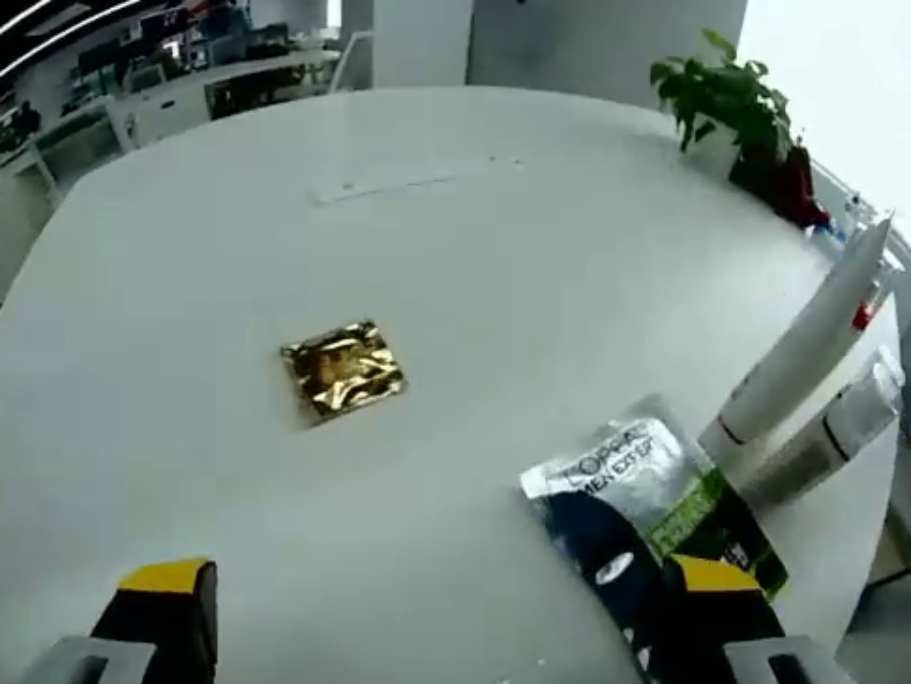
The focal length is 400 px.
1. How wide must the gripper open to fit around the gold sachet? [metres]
0.061 m
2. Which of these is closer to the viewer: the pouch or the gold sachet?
The pouch
